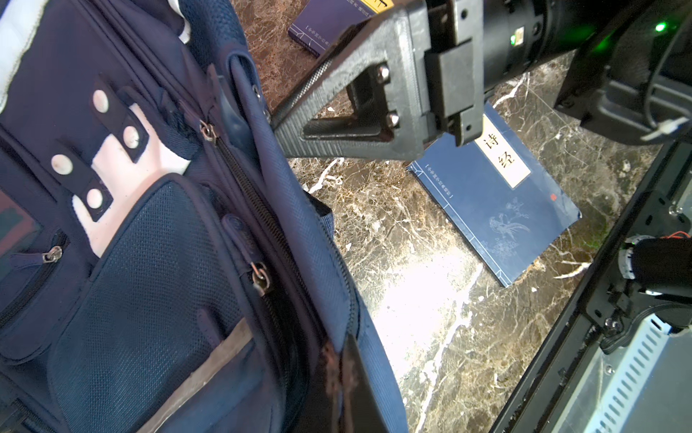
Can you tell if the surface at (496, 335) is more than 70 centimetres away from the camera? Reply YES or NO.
NO
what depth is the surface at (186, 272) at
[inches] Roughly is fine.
5 inches
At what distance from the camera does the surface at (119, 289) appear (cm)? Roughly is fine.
16 centimetres
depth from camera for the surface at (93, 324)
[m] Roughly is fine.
0.17 metres
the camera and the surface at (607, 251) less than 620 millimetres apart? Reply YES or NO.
YES
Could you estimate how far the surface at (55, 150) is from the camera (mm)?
169 millimetres
